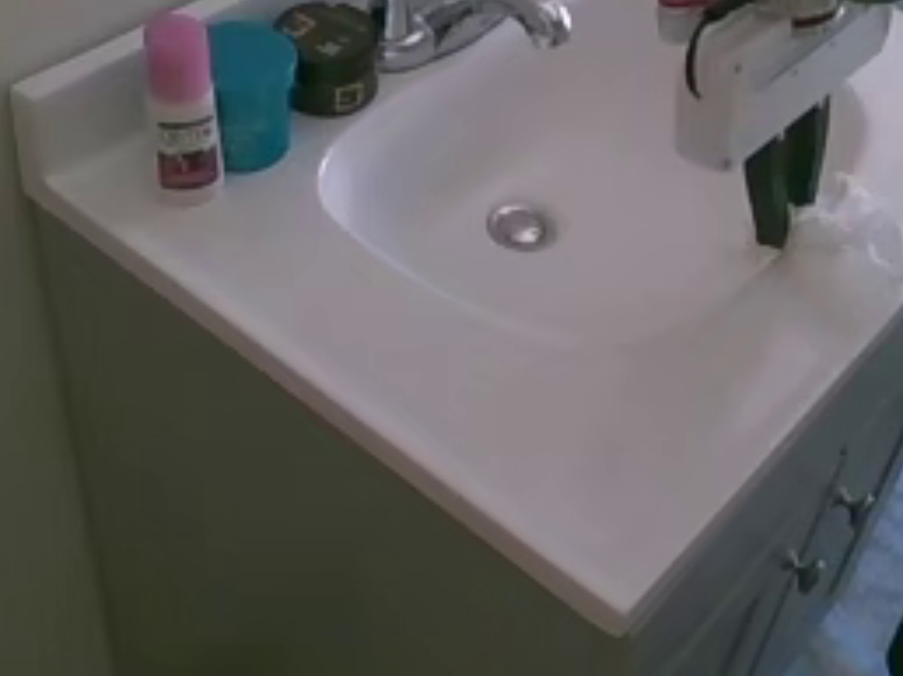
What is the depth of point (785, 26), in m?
0.794
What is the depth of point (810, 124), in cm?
88.0
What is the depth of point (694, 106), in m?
0.782
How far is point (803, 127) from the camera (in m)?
0.885
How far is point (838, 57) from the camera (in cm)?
86.1
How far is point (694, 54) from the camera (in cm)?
75.8
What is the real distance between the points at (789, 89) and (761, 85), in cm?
3.4
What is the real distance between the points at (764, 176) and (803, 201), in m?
0.060
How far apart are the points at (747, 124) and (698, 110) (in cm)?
3.3
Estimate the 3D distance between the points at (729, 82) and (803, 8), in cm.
6.5
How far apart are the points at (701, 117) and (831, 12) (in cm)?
10.4
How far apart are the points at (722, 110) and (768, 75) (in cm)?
4.6
